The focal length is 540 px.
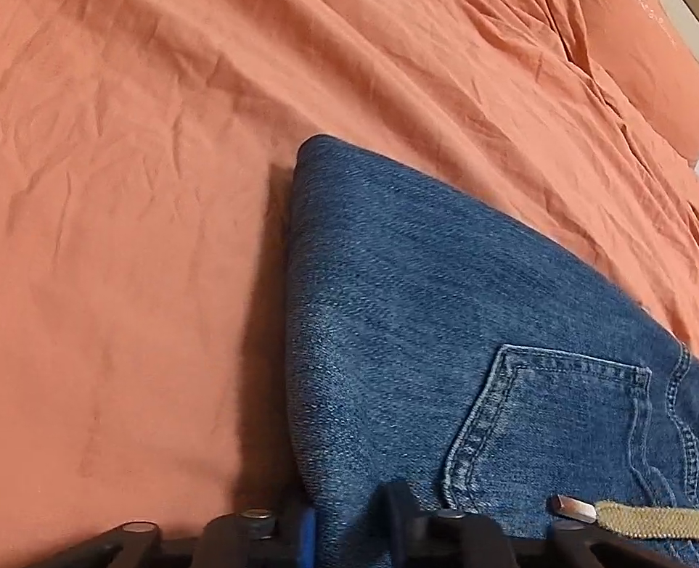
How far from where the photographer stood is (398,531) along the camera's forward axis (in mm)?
104

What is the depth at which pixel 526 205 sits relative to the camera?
0.36m

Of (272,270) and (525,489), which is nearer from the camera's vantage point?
(525,489)

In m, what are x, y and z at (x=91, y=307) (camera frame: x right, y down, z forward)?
(-0.072, 0.005, 0.140)

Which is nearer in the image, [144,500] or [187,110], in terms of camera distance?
[144,500]

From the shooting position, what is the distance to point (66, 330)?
0.13 metres

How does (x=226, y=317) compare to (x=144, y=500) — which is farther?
(x=226, y=317)

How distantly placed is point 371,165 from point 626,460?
0.17 m

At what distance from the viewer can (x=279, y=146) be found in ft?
0.73

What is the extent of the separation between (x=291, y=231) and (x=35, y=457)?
117mm

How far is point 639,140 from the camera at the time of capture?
86.1 centimetres

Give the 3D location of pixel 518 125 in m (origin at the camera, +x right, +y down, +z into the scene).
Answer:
(0.152, -0.149, 0.463)

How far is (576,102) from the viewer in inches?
26.84

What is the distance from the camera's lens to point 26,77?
163mm

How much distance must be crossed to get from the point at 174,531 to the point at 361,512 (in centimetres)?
4.8

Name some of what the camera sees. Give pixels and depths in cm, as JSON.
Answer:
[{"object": "orange sheet", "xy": [30, 133], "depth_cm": 15.4}, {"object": "jeans", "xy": [430, 314], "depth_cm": 18.4}]

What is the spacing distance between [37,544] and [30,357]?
1.87 inches

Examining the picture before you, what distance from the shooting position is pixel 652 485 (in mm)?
205
